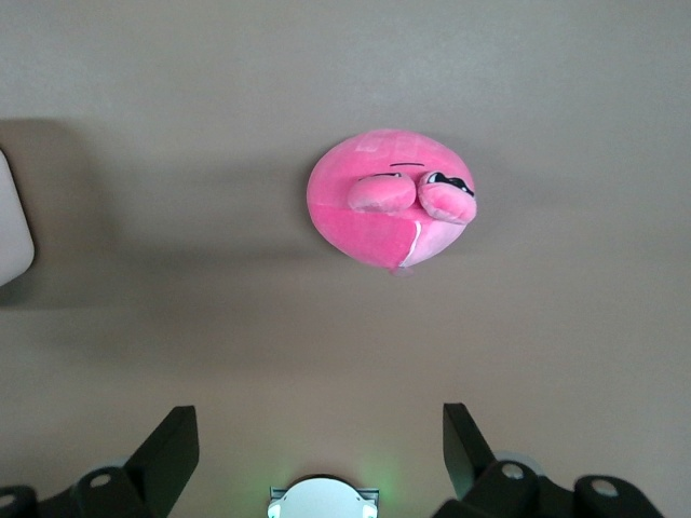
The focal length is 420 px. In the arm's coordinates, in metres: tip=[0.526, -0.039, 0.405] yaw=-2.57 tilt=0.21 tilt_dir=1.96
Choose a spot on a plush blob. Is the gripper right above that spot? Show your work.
Plush blob: at (392, 193)
Where the gripper would land: (345, 229)
Gap right in the image ≈ 0.042 m
Gap up in the image ≈ 0.051 m
Image right, in the arm's axes = (cos(yaw), sin(yaw)) = (cos(-2.57), sin(-2.57)) = (-0.841, -0.541)
Image up, in the arm's axes = (-sin(yaw), cos(yaw)) = (0.541, -0.841)
Move = gap right × image right + gap up × image up = 0.042 × (-0.841, -0.541) + 0.051 × (0.541, -0.841) = (-0.008, -0.066) m
Target = tip + move = (0.526, -0.039) + (-0.008, -0.066) = (0.518, -0.105) m
Length of the move = √((-0.008)² + (-0.066)²) = 0.066 m
Lined up (within 0.02 m)? 0.066 ≥ 0.02, so no
